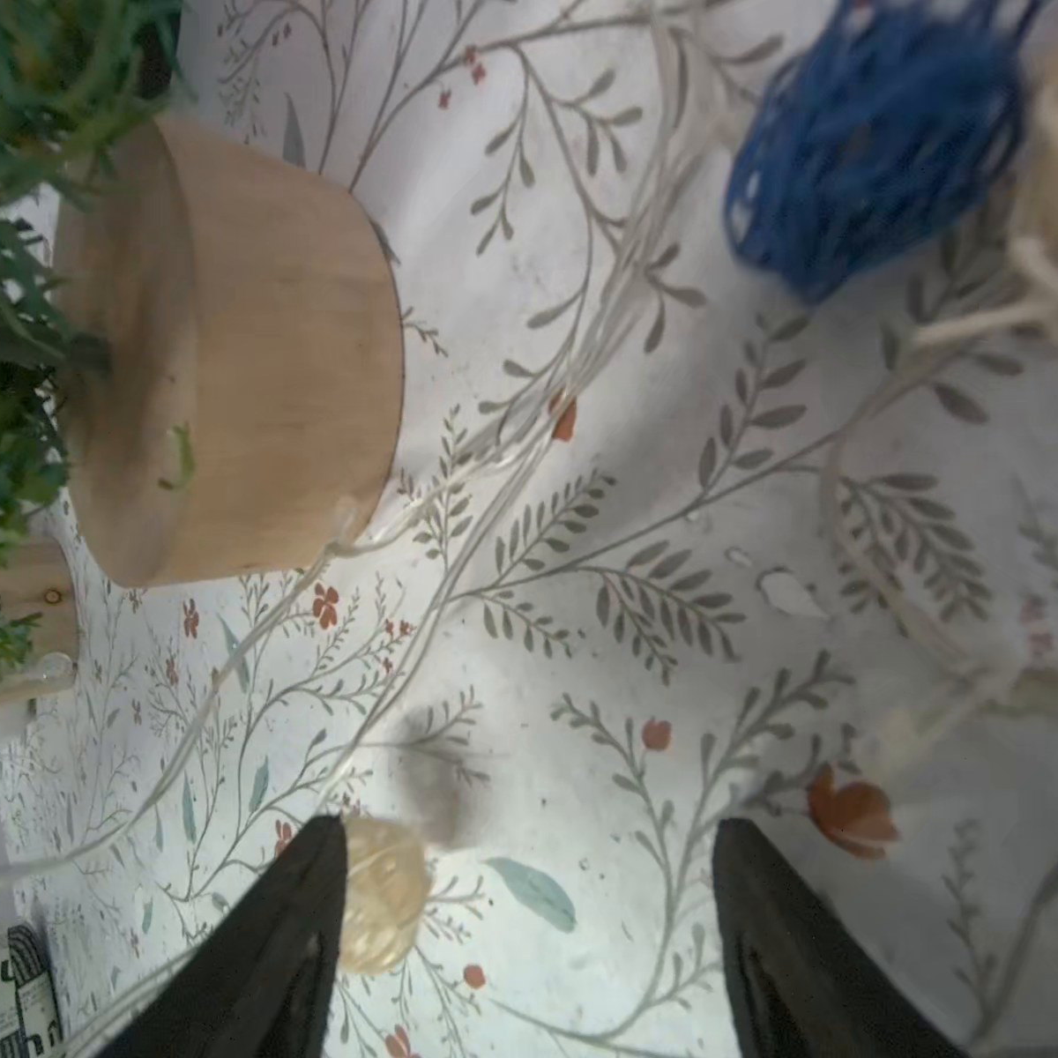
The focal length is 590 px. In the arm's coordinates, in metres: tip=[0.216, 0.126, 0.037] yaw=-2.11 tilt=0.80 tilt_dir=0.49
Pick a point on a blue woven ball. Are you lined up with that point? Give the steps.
Blue woven ball: pixel (886, 134)
Spot straight below the gripper: (631, 784)
Error right in the image: about 0.041 m
Error up in the image: about 0.097 m
Image right, in the arm's axes = (cos(yaw), sin(yaw)) = (cos(-2.11), sin(-2.11)) = (-0.513, -0.858)
Image up, in the arm's axes = (-sin(yaw), cos(yaw)) = (0.858, -0.513)
Move = error right * image right + error up * image up = 0.041 * (-0.513, -0.858) + 0.097 * (0.858, -0.513) = (0.062, -0.085) m
Target = tip + move = (0.216, 0.126) + (0.062, -0.085) = (0.278, 0.041) m
Length of the move = sqrt(0.062^2 + (-0.085)^2) = 0.105 m
Lined up (within 0.02 m)? 0.105 >= 0.02, so no
